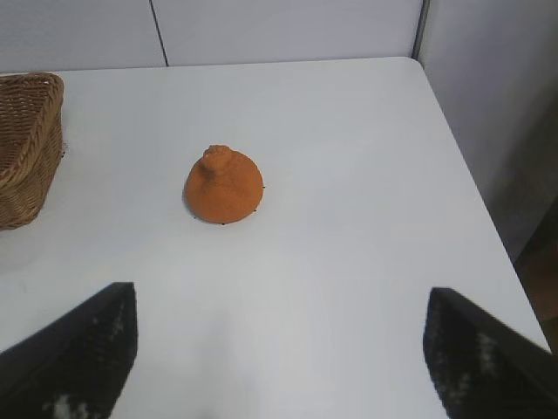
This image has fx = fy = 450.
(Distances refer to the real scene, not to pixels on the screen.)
Distance (the spot at pixel (159, 281), the spot at pixel (139, 375))	90 mm
range to the spot at pixel (427, 183)	512 mm
3D dist the spot at pixel (232, 395) to the spot at pixel (425, 102)	474 mm
depth offset the spot at pixel (159, 281) relative to the spot at pixel (336, 398)	80 mm
farther from lens, the spot at pixel (139, 375) or the spot at pixel (242, 272)	the spot at pixel (242, 272)
the spot at pixel (427, 183) / the spot at pixel (242, 272) distance	238 mm
depth of the spot at pixel (425, 102)	634 mm
